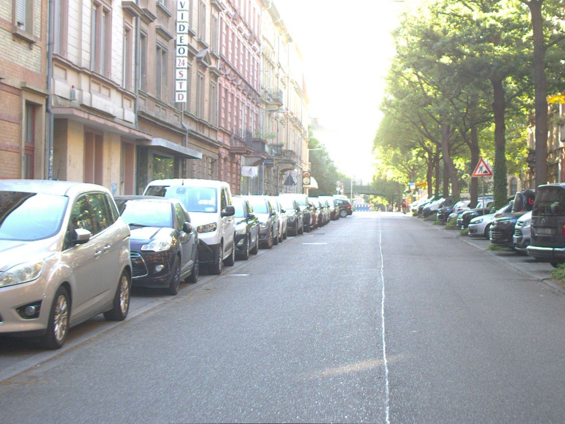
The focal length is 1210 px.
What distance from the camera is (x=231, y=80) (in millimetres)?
63985

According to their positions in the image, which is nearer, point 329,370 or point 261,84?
point 329,370

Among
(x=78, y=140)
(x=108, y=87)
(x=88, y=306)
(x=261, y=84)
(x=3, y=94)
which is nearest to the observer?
(x=88, y=306)

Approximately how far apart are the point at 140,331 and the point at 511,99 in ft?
115

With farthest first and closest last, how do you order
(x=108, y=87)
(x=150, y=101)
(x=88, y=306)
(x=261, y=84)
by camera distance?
(x=261, y=84)
(x=150, y=101)
(x=108, y=87)
(x=88, y=306)

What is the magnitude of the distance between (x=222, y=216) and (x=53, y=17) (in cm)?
986

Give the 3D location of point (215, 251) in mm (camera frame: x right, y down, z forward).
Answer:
(-1231, 727, 22295)

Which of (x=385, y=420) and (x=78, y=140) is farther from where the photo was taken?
(x=78, y=140)

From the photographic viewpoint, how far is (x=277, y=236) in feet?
111

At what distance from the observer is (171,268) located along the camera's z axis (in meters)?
17.7

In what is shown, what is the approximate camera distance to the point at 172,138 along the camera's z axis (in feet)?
136

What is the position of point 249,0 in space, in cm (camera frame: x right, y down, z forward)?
(-197, -1257, 7223)

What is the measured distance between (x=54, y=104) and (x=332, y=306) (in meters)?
15.3

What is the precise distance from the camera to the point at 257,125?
7763 cm

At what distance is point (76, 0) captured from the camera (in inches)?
1270

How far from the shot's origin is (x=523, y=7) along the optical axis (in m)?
37.7

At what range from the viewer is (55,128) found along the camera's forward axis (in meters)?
30.4

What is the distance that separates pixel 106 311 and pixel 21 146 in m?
15.0

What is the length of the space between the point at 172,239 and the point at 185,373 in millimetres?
7513

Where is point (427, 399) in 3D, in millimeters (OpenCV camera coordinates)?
(1116, 1439, 9361)

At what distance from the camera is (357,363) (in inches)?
440

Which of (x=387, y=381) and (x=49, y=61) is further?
(x=49, y=61)

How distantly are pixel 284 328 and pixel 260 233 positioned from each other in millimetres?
14344
